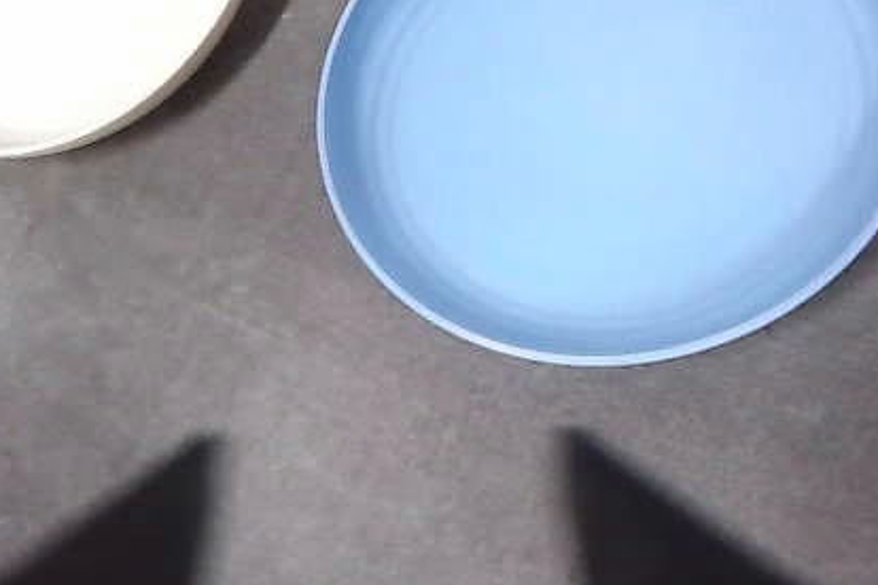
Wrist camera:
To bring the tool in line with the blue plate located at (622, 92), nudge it right.
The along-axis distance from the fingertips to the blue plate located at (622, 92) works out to 0.232 m.
